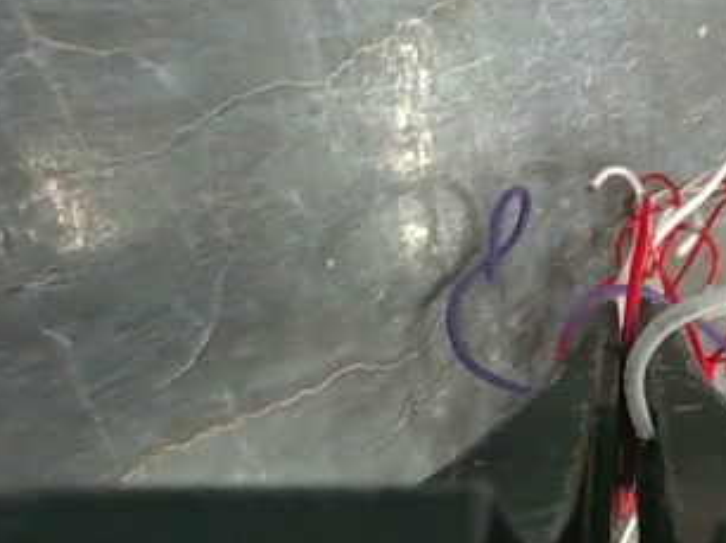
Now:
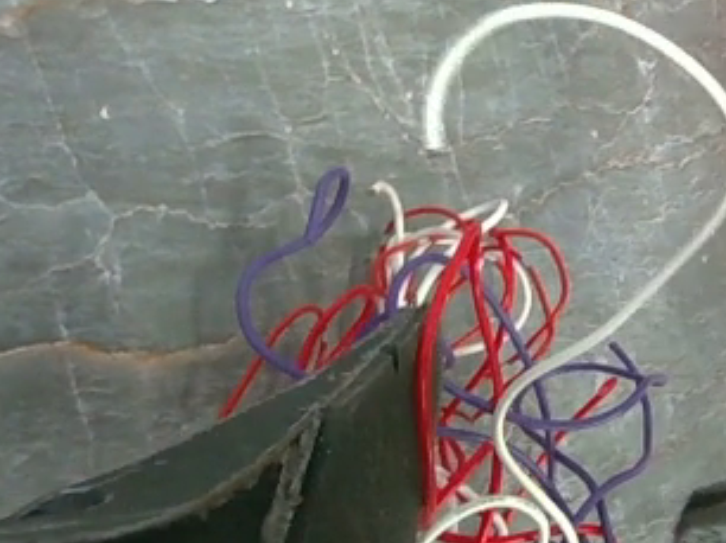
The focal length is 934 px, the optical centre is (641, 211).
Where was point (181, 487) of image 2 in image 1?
on the gripper
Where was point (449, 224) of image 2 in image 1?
moved
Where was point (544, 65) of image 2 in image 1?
out of view
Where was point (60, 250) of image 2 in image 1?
out of view
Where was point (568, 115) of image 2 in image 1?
out of view
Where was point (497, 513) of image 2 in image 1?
moved
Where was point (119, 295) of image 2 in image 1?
out of view
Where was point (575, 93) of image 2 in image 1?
out of view
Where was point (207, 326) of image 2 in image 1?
out of view
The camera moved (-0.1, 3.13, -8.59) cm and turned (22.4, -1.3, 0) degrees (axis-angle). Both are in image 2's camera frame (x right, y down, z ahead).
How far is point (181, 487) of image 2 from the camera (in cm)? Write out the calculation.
Same point in image 1: it moves with the camera, so can't triangulate
Estimated depth ≈ 7.9 cm
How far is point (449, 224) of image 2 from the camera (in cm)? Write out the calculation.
Same point in image 1: it moved, so can't triangulate
Estimated depth ≈ 22.9 cm
